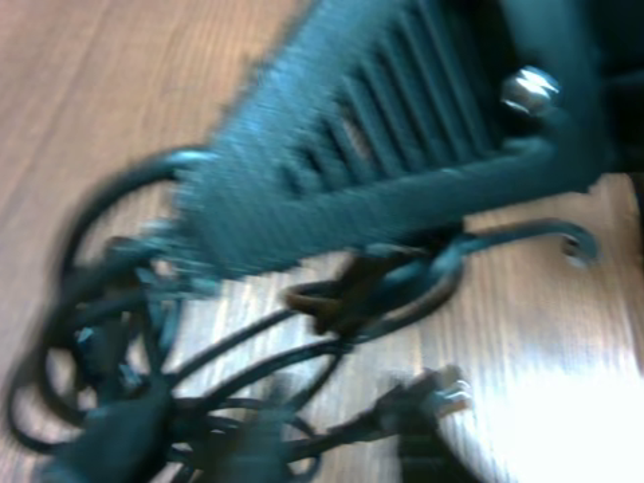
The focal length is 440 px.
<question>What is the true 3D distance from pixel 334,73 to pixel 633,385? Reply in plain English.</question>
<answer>Straight line: 15.5 inches.</answer>
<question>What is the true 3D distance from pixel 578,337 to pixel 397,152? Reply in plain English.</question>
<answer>Straight line: 14.0 inches.</answer>
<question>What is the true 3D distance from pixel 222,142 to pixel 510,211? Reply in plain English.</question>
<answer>Straight line: 15.2 inches.</answer>
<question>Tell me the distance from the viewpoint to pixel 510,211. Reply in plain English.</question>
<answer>15.7 inches.</answer>
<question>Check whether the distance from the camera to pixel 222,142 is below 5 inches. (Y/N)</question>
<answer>Y</answer>
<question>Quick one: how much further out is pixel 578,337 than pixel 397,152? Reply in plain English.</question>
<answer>It's 10.9 inches farther away.</answer>
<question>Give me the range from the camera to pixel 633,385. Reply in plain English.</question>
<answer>It's roughly 13.2 inches from the lens.</answer>
